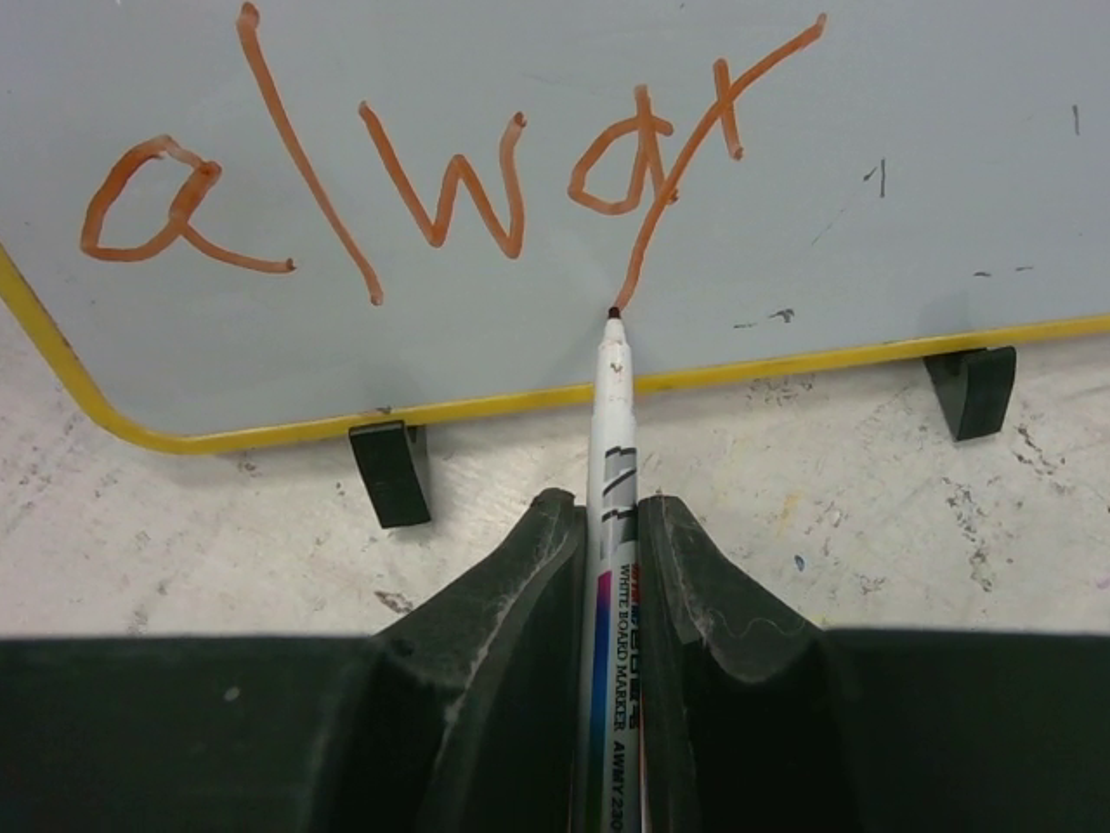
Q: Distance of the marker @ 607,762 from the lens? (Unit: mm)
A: approximately 107 millimetres
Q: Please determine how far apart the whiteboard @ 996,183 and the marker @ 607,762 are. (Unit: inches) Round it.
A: approximately 6 inches
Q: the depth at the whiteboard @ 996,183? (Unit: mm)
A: approximately 164 millimetres
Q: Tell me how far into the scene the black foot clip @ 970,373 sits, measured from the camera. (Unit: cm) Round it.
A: approximately 20 centimetres
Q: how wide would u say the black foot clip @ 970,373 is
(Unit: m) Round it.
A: approximately 0.02 metres
